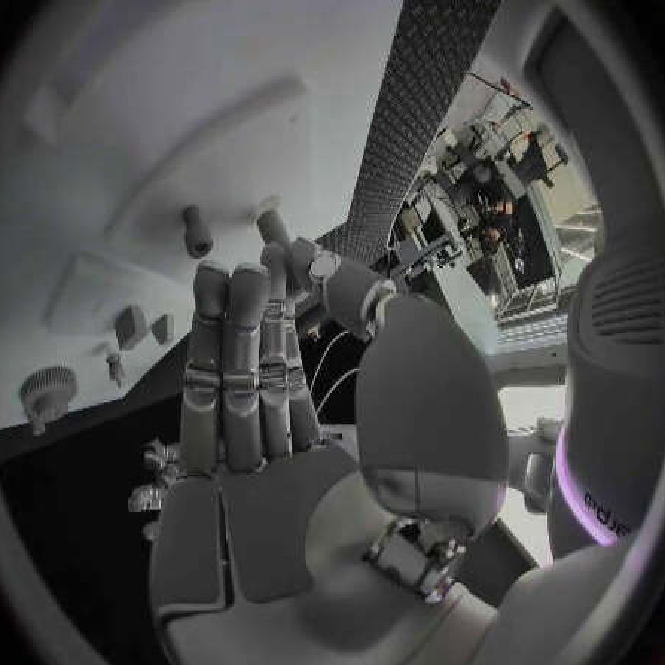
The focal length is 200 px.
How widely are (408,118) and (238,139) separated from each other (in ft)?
0.450

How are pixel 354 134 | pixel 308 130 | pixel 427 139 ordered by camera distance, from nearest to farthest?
1. pixel 308 130
2. pixel 354 134
3. pixel 427 139

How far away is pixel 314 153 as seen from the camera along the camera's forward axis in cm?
11.0

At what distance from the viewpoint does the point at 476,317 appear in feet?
9.662

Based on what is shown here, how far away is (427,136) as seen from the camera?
15.8 cm

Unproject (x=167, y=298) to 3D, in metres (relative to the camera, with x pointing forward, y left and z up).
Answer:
(0.126, 0.131, 0.022)

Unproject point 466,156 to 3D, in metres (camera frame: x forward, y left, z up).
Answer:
(1.618, -1.499, 1.552)

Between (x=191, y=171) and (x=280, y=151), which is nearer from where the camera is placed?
(x=191, y=171)

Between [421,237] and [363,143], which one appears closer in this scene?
[363,143]

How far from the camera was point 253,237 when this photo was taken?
0.146 m

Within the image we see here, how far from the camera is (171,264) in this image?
104 mm

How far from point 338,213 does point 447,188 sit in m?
2.710

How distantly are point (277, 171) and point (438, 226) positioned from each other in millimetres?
1387

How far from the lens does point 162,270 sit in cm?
10.1

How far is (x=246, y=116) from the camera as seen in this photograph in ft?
0.207

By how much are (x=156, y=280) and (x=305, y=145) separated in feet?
0.397

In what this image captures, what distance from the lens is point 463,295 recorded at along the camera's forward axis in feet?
9.441

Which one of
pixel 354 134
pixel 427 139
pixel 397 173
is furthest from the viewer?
pixel 397 173

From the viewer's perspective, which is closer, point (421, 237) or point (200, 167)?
point (200, 167)

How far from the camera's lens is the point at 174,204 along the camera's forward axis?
73 millimetres

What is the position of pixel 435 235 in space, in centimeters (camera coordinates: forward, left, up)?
(126.9, -73.6, 55.1)

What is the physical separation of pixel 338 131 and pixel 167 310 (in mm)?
172

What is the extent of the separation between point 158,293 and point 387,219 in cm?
34.4
